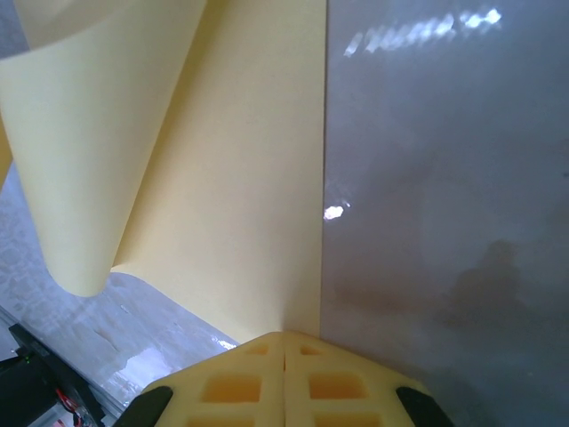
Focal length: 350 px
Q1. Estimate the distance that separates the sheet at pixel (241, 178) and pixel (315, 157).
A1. Just about 2.1 centimeters.

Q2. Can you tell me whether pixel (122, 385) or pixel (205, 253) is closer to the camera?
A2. Pixel (205, 253) is closer.

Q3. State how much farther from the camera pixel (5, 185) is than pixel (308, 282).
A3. Looks like 11.2 centimeters.

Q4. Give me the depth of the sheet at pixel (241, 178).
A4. About 7.7 centimeters from the camera.

